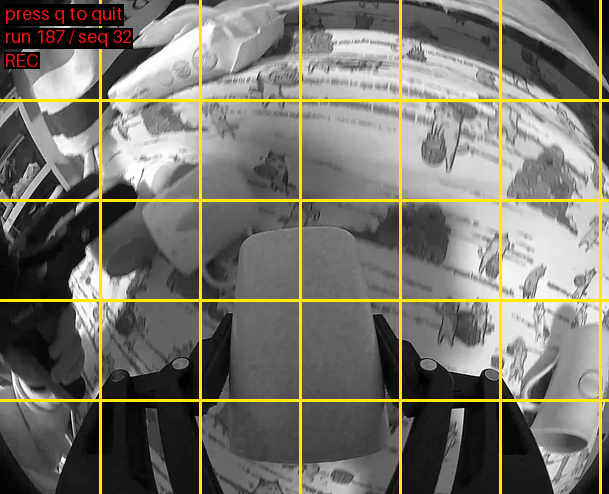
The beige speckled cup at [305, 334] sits 9.1 cm from the camera.
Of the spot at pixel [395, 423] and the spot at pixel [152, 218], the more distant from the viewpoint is the spot at pixel [152, 218].
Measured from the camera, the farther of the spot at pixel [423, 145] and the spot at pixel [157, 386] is the spot at pixel [423, 145].
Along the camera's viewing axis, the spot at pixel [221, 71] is 13.9 cm out.
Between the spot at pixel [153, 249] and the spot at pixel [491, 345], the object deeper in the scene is the spot at pixel [153, 249].
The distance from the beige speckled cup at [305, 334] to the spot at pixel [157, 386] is 6.1 cm.
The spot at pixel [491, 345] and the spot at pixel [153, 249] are 36.6 cm apart.
